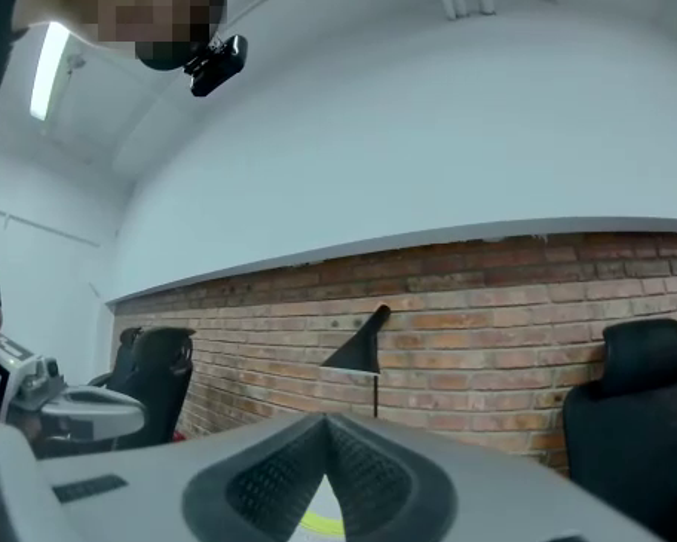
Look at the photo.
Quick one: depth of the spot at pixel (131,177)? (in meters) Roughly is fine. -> 2.47 m.
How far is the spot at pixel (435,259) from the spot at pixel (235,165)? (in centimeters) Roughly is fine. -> 113 cm.
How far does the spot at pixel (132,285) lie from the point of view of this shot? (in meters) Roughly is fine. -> 1.45 m.
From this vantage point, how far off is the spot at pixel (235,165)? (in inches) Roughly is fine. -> 45 in.
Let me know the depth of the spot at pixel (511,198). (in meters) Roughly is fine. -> 0.52 m.
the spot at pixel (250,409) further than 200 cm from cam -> No.
